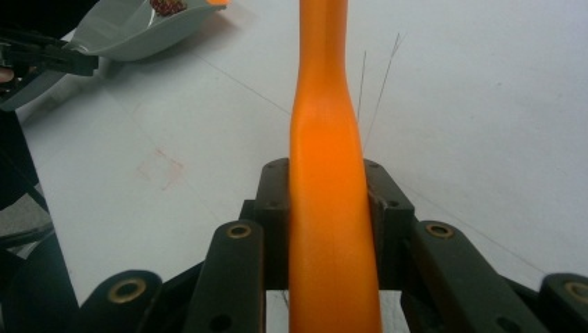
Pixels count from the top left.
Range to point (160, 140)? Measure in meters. Roughly 0.266 m from the viewpoint.
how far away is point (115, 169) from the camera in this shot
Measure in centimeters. It's about 26.6 cm away.
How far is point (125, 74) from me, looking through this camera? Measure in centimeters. Looks like 34.1 cm.
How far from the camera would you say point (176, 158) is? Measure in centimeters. Looks like 24.7 cm.
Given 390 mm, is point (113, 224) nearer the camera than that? yep
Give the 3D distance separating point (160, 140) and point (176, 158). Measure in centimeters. Close to 3.3 cm.
